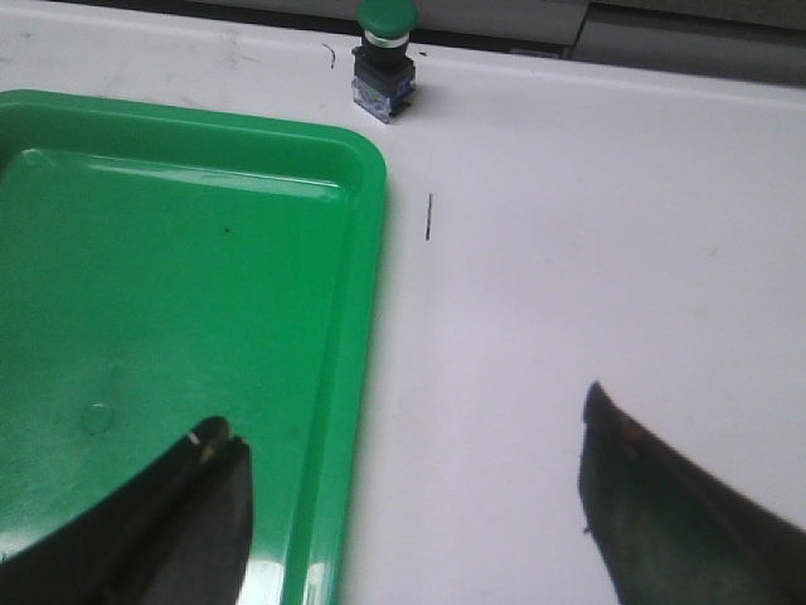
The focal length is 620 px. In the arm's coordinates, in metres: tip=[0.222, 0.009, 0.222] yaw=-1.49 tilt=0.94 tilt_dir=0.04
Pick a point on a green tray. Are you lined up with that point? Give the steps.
Green tray: pixel (189, 252)
Spot straight below the gripper: (391, 600)
Gap right in the picture ≈ -0.120 m
Gap up in the picture ≈ 0.185 m
Picture right, in the arm's axes = (cos(yaw), sin(yaw)) = (cos(-1.49), sin(-1.49)) = (0.081, -0.997)
Picture up, in the arm's axes = (-sin(yaw), cos(yaw)) = (0.997, 0.081)
Move = gap right × picture right + gap up × picture up = -0.120 × (0.081, -0.997) + 0.185 × (0.997, 0.081) = (0.175, 0.135) m
Target = tip + move = (0.222, 0.009) + (0.175, 0.135) = (0.397, 0.144) m
Distance to move = √(0.175² + 0.135²) = 0.221 m
Lined up (within 0.02 m)? 0.221 ≥ 0.02, so no
